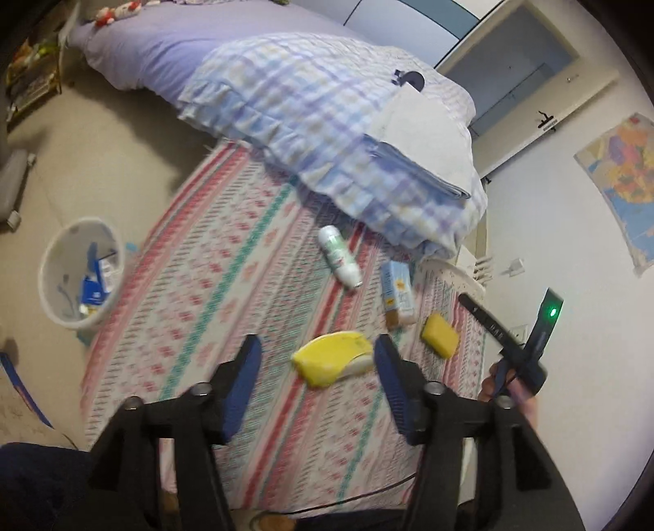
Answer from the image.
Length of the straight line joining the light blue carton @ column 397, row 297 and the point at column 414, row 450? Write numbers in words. twenty-nine centimetres
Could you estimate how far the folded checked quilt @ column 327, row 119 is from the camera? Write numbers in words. forty-two centimetres
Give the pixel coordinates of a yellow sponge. column 440, row 335
